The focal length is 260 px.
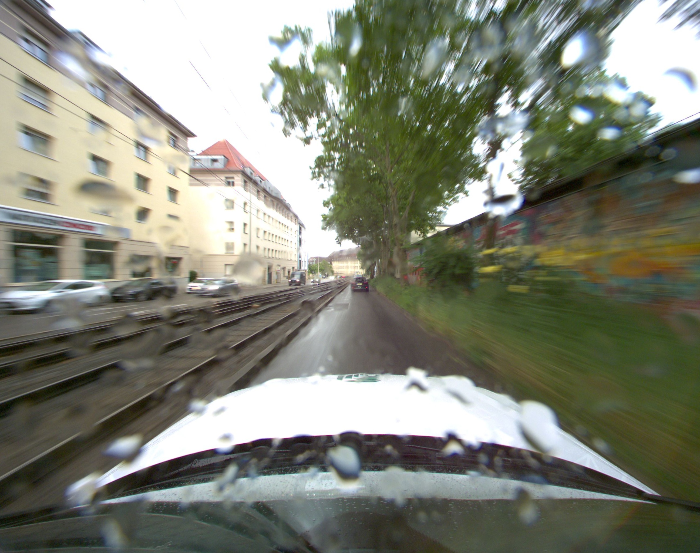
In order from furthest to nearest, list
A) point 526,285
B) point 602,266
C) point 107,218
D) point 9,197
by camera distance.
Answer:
point 107,218, point 9,197, point 602,266, point 526,285

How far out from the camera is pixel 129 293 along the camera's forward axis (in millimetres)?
16451

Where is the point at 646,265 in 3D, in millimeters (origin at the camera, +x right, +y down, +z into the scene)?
(6683, -208, 5999)

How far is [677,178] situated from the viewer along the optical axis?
5.40m

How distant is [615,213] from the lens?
6694 millimetres

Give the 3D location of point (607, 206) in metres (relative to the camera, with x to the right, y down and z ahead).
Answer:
(6.67, -1.78, 6.91)

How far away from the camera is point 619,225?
6605mm

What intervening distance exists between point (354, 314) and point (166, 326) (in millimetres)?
5889

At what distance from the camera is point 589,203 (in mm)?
7287

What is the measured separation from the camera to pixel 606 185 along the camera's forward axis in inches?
274

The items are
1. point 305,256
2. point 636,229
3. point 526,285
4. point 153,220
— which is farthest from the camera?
point 305,256

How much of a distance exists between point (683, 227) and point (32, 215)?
27548mm

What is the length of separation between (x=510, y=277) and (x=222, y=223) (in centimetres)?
3819

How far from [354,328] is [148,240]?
25.6m

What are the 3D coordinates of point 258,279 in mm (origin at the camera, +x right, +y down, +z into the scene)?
(-15623, 722, 42591)

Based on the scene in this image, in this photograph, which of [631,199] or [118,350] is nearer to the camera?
[118,350]

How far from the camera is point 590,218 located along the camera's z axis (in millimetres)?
7269

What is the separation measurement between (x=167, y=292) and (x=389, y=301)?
16.7 metres

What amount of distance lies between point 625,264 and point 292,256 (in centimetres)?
6158

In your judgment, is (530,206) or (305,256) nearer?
(530,206)

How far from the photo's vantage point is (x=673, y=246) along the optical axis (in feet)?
17.9

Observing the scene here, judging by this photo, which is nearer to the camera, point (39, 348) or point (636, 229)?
point (39, 348)

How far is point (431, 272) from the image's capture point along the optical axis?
8.63 meters
